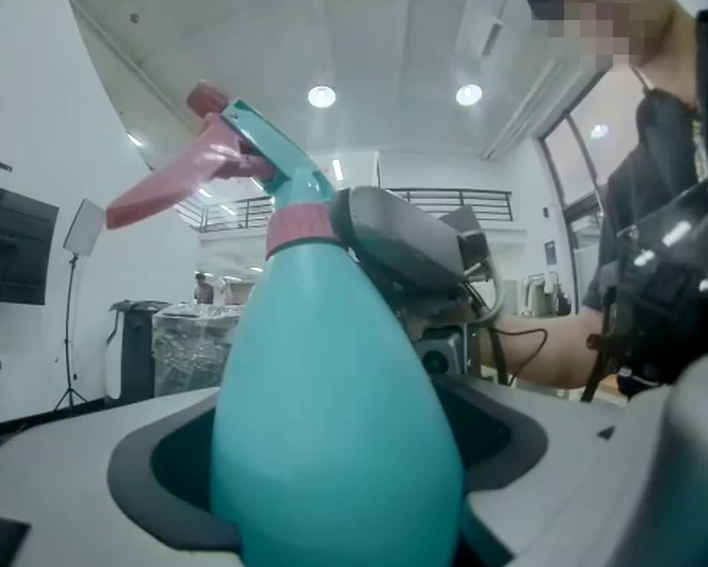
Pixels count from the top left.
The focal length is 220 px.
1. the depth at the spot at pixel x=261, y=357, in mm? Tell me briefly.
Close to 49mm.
2. distance camera the collar seen at x=300, y=226
I need it in mm. Tell me briefly. If it isn't there, say "not visible".
74mm from the camera.
